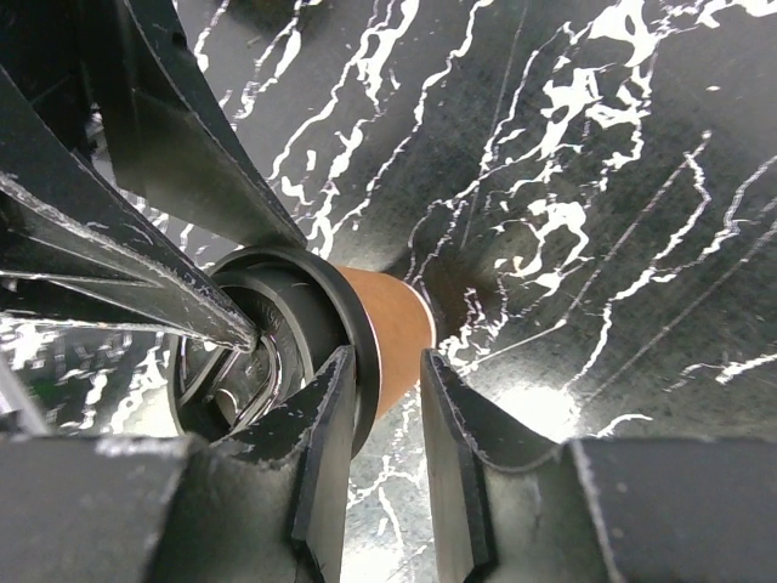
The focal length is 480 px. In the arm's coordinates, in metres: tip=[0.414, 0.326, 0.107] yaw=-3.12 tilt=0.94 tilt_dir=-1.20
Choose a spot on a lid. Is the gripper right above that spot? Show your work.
Lid: pixel (285, 316)
Going straight down, the gripper lands at: (472, 333)
Gap right in the image ≈ -0.029 m
Gap up in the image ≈ 0.014 m
Image right, in the arm's axes = (cos(yaw), sin(yaw)) = (cos(-3.12), sin(-3.12)) = (-1.000, -0.022)
Image up, in the arm's axes = (-sin(yaw), cos(yaw)) = (0.022, -1.000)
Move = gap right × image right + gap up × image up = -0.029 × (-1.000, -0.022) + 0.014 × (0.022, -1.000) = (0.029, -0.013) m
New position = tip + move = (0.414, 0.326) + (0.029, -0.013) = (0.443, 0.313) m
Distance to move = √(0.029² + (-0.013)²) = 0.032 m
Lined up (within 0.02 m)? 0.032 ≥ 0.02, so no
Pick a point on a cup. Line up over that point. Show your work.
Cup: pixel (395, 329)
Going straight down, the gripper lands at: (472, 333)
Gap right in the image ≈ -0.014 m
Gap up in the image ≈ 0.006 m
Image right, in the arm's axes = (cos(yaw), sin(yaw)) = (cos(-3.12), sin(-3.12)) = (-1.000, -0.022)
Image up, in the arm's axes = (-sin(yaw), cos(yaw)) = (0.022, -1.000)
Move = gap right × image right + gap up × image up = -0.014 × (-1.000, -0.022) + 0.006 × (0.022, -1.000) = (0.014, -0.006) m
New position = tip + move = (0.414, 0.326) + (0.014, -0.006) = (0.428, 0.320) m
Distance to move = √(0.014² + (-0.006)²) = 0.015 m
Lined up to begin with (within 0.02 m)? 0.015 < 0.02, so yes
